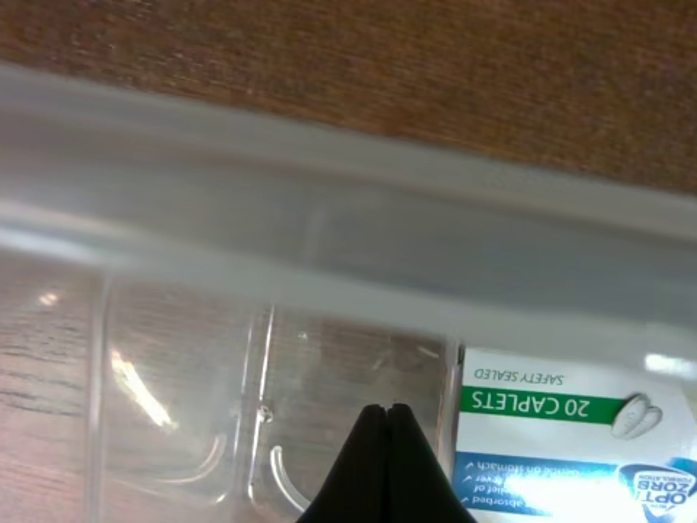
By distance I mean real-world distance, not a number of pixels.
The Euclidean distance from the point at (13, 183) to the point at (494, 404) measures 13.4 cm.
The difference in camera distance, the point at (13, 183) minus the point at (680, 220), is 2.4 cm.
From where the picture was taken, the point at (450, 130) is about 11.2 cm away.
In camera coordinates, the point at (537, 64) has a depth of 10.6 cm.
As the crow flies, the point at (156, 45) to the point at (333, 212) is 5.8 cm.
